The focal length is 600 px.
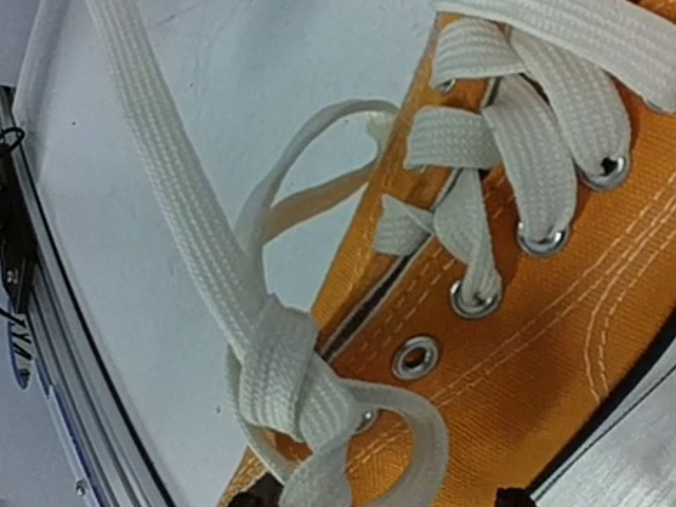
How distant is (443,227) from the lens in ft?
0.33

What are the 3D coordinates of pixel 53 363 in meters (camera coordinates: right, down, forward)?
(-0.214, 0.084, 0.415)

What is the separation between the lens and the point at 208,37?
27.2cm

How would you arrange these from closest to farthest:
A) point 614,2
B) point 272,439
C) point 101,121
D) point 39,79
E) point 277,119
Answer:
point 614,2
point 272,439
point 277,119
point 101,121
point 39,79

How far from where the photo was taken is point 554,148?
92 millimetres

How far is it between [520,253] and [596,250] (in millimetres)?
14

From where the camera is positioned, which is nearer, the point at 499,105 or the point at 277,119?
the point at 499,105

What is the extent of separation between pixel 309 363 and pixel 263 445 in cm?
2.1

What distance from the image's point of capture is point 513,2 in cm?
8.9

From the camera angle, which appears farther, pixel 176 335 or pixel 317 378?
pixel 176 335

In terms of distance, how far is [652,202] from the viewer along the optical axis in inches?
3.64

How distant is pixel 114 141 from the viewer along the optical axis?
35.6 cm

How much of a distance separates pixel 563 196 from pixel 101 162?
339mm

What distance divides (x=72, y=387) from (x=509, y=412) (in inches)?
13.80

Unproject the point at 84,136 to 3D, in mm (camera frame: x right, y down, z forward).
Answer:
(-184, -81, 402)

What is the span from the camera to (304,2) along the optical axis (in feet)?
0.72

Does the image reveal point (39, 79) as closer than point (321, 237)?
No

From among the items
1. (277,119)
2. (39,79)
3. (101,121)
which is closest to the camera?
(277,119)

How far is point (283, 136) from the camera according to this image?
226 mm

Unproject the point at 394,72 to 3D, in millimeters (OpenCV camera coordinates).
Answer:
(18, -57, 184)

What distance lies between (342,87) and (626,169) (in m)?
0.13

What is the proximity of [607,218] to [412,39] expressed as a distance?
0.346ft

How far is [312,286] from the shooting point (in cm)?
21.3
